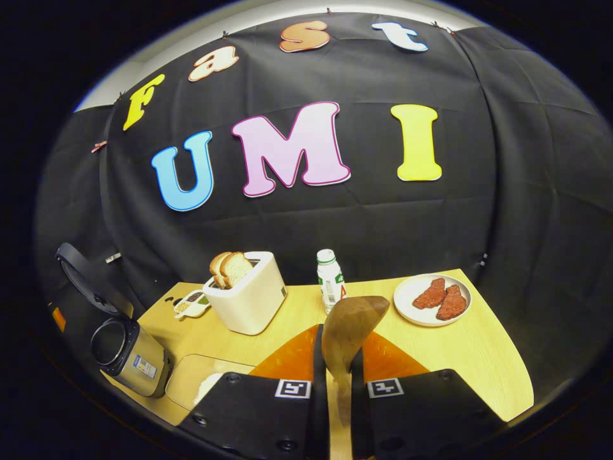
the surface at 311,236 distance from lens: 75.3 cm.
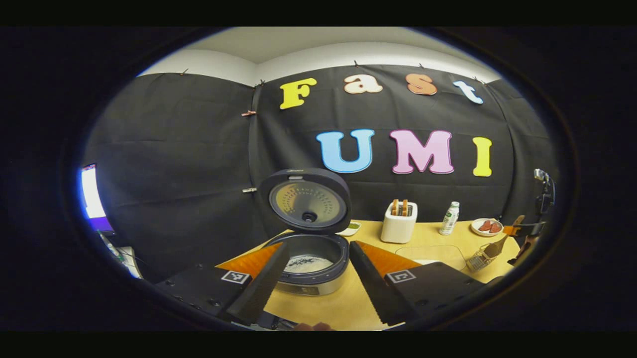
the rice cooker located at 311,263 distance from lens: 43.7 cm.
